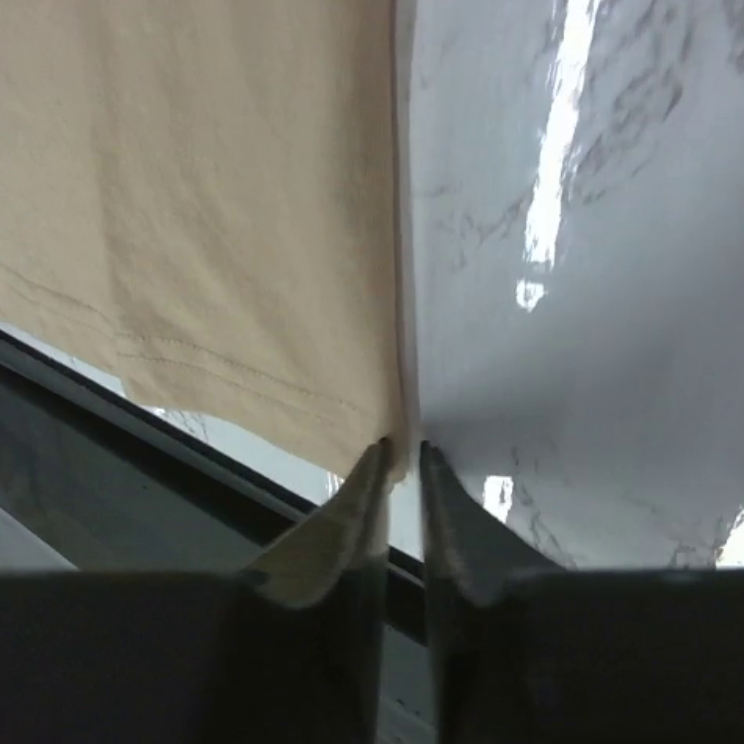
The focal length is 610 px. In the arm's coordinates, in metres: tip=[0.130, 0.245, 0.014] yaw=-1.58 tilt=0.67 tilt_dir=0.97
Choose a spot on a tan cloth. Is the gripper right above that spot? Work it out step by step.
Tan cloth: pixel (154, 174)
Where the gripper would land: (415, 446)
Gap right in the picture ≈ -0.081 m
Gap up in the picture ≈ 0.058 m
Picture right, in the arm's axes = (cos(yaw), sin(yaw)) = (cos(-1.58), sin(-1.58)) = (-0.009, -1.000)
Picture up, in the arm's axes = (-sin(yaw), cos(yaw)) = (1.000, -0.009)
Move = gap right × picture right + gap up × picture up = -0.081 × (-0.009, -1.000) + 0.058 × (1.000, -0.009) = (0.059, 0.080) m
Goal = tip + move = (0.130, 0.245) + (0.059, 0.080) = (0.189, 0.325) m
Distance to move = √(0.059² + 0.080²) = 0.099 m
Lined up (within 0.02 m)? 0.099 ≥ 0.02, so no
